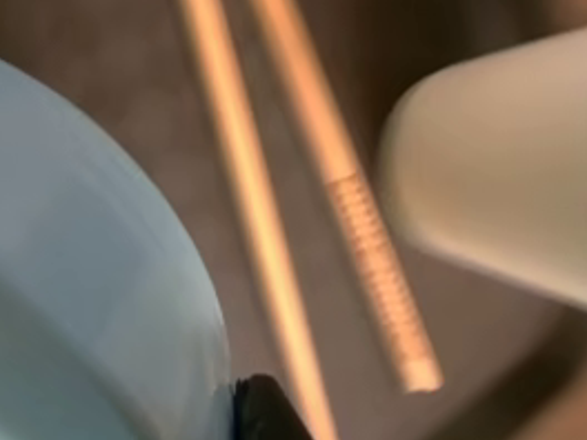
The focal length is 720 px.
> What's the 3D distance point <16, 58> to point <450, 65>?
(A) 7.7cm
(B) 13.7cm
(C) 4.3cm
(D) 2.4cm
B
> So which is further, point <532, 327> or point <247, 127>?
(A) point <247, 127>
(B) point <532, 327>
B
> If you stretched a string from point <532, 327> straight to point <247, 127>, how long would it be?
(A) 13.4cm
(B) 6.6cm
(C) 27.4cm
A
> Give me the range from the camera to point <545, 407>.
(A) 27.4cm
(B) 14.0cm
A
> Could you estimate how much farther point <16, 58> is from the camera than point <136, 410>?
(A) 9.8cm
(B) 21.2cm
A
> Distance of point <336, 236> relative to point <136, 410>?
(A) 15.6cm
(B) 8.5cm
A
